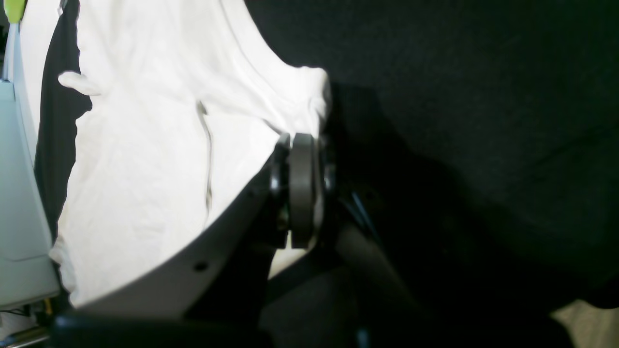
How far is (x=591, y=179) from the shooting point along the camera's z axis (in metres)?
0.10

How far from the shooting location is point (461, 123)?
0.12 meters

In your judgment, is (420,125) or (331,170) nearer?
(331,170)

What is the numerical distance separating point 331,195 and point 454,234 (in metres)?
0.08

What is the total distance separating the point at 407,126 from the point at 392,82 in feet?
0.08

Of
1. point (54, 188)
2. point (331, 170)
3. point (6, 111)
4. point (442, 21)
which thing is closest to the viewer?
point (331, 170)

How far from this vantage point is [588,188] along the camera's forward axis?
4.00 inches

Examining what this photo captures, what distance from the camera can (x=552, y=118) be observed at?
0.10m

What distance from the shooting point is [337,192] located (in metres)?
0.09

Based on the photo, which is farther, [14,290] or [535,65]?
[14,290]

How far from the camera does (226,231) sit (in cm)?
6.9

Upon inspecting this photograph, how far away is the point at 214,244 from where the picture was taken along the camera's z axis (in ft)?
0.21

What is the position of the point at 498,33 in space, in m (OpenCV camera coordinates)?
(0.081, -0.061, 0.113)

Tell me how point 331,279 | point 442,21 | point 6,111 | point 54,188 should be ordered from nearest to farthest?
point 442,21, point 331,279, point 54,188, point 6,111

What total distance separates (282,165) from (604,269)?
0.13m

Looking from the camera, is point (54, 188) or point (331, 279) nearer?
point (331, 279)

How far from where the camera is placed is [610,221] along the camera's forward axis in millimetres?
99

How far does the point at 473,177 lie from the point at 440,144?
0.02 metres

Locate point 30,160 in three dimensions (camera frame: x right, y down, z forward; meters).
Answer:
(-0.728, -0.036, 0.677)

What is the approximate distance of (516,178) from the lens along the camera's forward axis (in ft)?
0.37

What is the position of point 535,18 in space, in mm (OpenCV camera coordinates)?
(91, -63, 106)

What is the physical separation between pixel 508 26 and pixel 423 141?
0.06 m

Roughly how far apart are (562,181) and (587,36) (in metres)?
0.06
